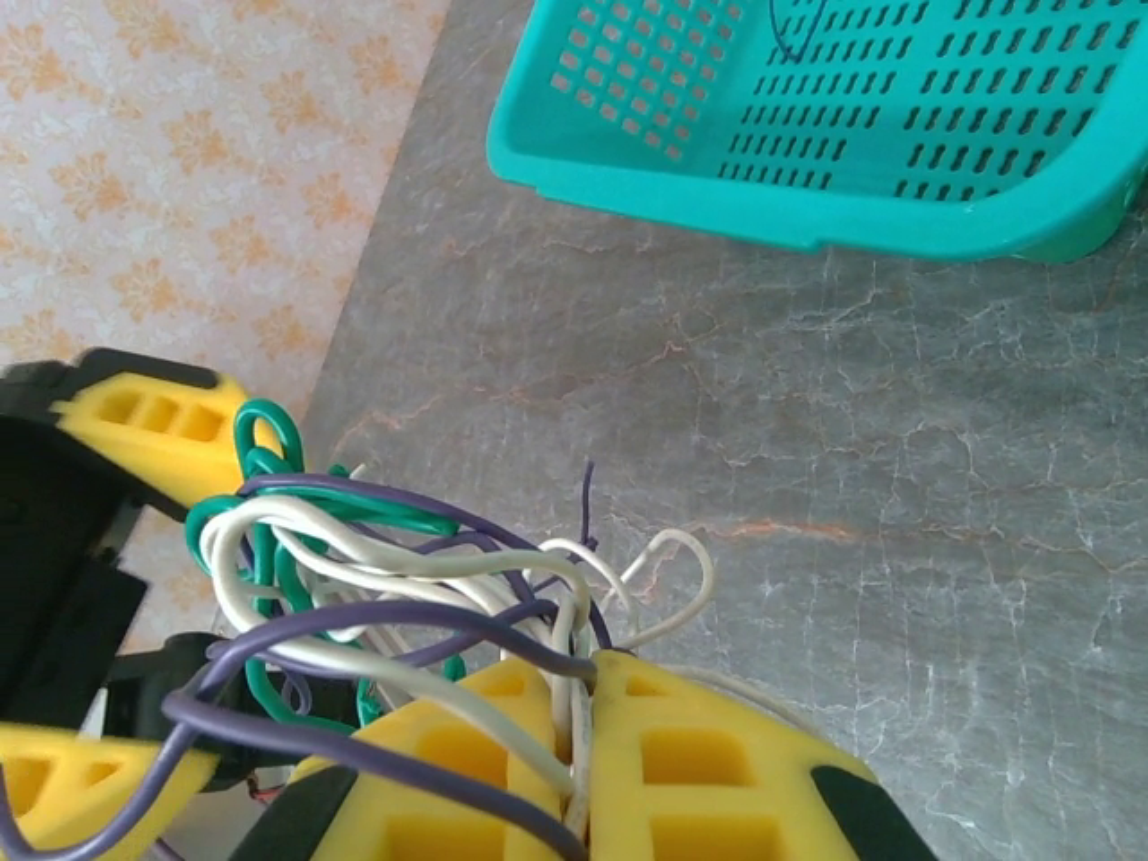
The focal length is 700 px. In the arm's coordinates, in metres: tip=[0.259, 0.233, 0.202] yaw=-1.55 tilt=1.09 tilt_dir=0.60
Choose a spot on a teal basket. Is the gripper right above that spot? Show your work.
Teal basket: pixel (958, 130)
Where the gripper would land: (584, 688)
Error right in the image ≈ 0.022 m
Error up in the image ≈ 0.201 m
Image right, in the arm's axes = (cos(yaw), sin(yaw)) = (cos(-1.55), sin(-1.55)) = (0.021, -1.000)
Image up, in the arm's axes = (-sin(yaw), cos(yaw)) = (1.000, 0.021)
Move = error right × image right + error up × image up = 0.022 × (0.021, -1.000) + 0.201 × (1.000, 0.021) = (0.201, -0.018) m
Target = tip + move = (0.259, 0.233) + (0.201, -0.018) = (0.460, 0.215) m
Distance to move = √(0.201² + (-0.018)²) = 0.202 m
Lined up (within 0.02 m)? 0.202 ≥ 0.02, so no
